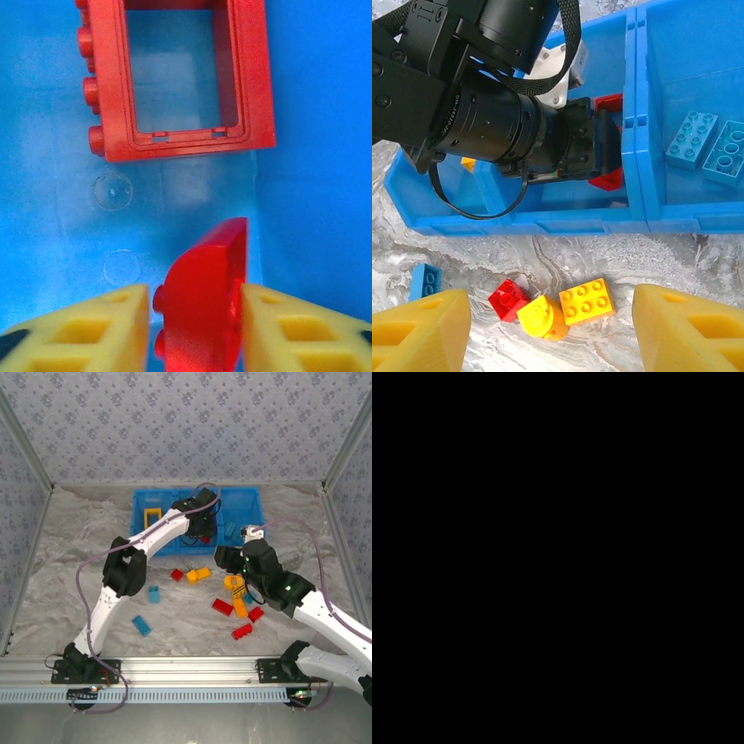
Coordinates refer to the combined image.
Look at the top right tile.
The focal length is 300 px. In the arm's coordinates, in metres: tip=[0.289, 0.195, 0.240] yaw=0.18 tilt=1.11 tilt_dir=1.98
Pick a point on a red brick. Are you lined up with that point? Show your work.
Red brick: at (506, 298)
Spot straight below the gripper: (661, 362)
Offset right in the picture ≈ -0.146 m
Offset up in the picture ≈ 0.066 m
Picture right, in the arm's axes = (cos(yaw), sin(yaw)) = (cos(0.18), sin(0.18)) = (0.984, 0.179)
Picture up, in the arm's axes = (-sin(yaw), cos(yaw)) = (-0.179, 0.984)
Move = offset right × picture right + offset up × picture up = -0.146 × (0.984, 0.179) + 0.066 × (-0.179, 0.984) = (-0.155, 0.039) m
New position = tip + move = (0.289, 0.195) + (-0.155, 0.039) = (0.134, 0.234) m
Length of the move = √((-0.155)² + 0.039²) = 0.160 m
Lined up (within 0.02 m)? 0.160 ≥ 0.02, so no
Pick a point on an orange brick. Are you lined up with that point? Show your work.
Orange brick: at (587, 300)
Spot straight below the gripper: (661, 362)
Offset right in the picture ≈ -0.054 m
Offset up in the picture ≈ 0.053 m
Picture right, in the arm's axes = (cos(yaw), sin(yaw)) = (cos(0.18), sin(0.18)) = (0.984, 0.179)
Picture up, in the arm's axes = (-sin(yaw), cos(yaw)) = (-0.179, 0.984)
Move = offset right × picture right + offset up × picture up = -0.054 × (0.984, 0.179) + 0.053 × (-0.179, 0.984) = (-0.063, 0.042) m
New position = tip + move = (0.289, 0.195) + (-0.063, 0.042) = (0.226, 0.237) m
Length of the move = √((-0.063)² + 0.042²) = 0.076 m
Lined up (within 0.02 m)? 0.076 ≥ 0.02, so no
